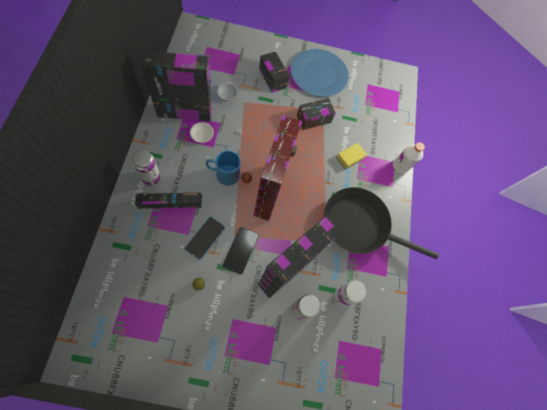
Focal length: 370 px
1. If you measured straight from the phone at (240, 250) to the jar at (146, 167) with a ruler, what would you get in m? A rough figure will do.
0.4 m
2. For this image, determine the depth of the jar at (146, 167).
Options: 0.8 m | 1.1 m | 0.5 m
1.1 m
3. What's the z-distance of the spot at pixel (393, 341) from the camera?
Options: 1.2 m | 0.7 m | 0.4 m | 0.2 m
1.2 m
